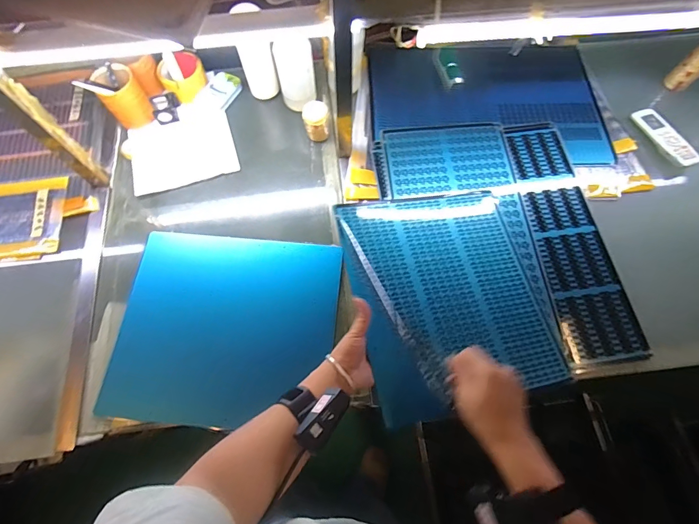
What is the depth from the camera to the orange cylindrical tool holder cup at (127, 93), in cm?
77.0
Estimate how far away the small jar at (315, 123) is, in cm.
75.8
